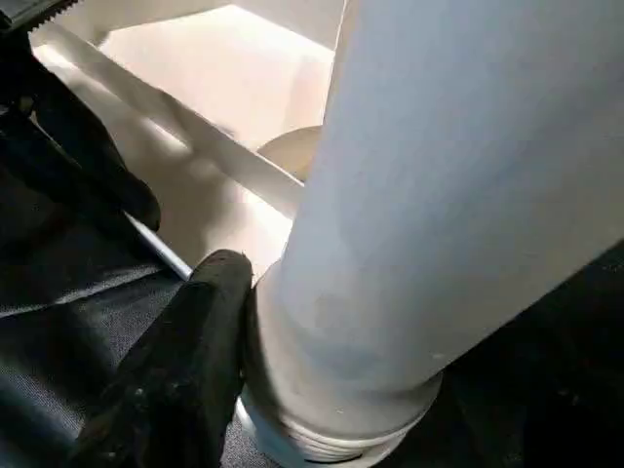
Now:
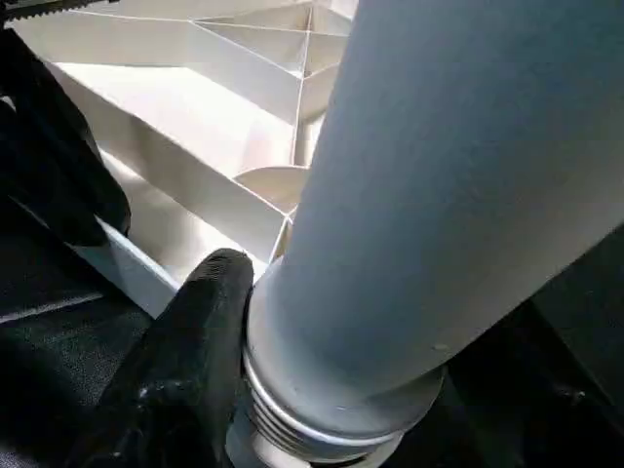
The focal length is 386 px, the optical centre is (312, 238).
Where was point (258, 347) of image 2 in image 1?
hidden
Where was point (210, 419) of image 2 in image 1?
on the gripper
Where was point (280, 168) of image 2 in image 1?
[310, 131]
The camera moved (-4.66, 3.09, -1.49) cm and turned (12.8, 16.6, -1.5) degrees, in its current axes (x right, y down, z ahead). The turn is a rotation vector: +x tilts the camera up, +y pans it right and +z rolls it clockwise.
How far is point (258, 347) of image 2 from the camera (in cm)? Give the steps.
Same point in image 1: hidden, so can't triangulate
Estimated depth: about 8.1 cm
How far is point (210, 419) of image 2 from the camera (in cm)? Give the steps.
Same point in image 1: it moves with the camera, so can't triangulate
Estimated depth: about 6.2 cm
